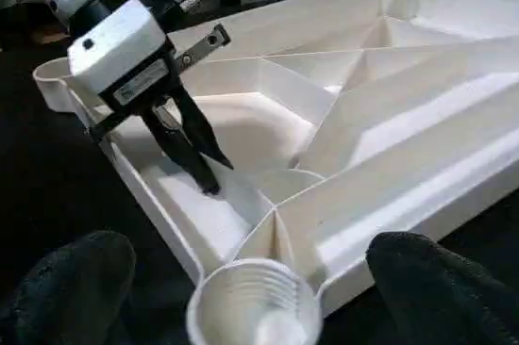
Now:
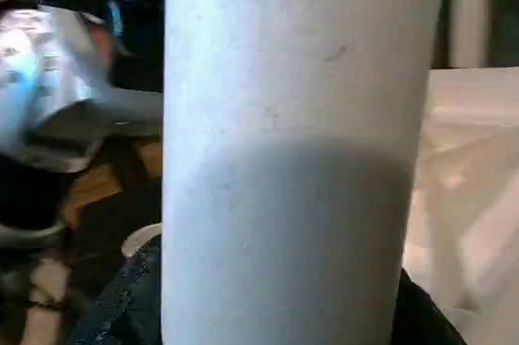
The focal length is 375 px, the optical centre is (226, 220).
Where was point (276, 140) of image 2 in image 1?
out of view
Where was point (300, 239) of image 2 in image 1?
out of view
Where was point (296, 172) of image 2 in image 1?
out of view
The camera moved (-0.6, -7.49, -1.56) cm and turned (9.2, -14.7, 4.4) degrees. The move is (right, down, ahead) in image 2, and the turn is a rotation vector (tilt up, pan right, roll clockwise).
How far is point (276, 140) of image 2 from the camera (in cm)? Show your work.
In image 1: out of view, so can't triangulate
Depth ~ 5.4 cm
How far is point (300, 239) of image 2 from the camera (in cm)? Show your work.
In image 1: out of view, so can't triangulate
Depth ~ 5.7 cm
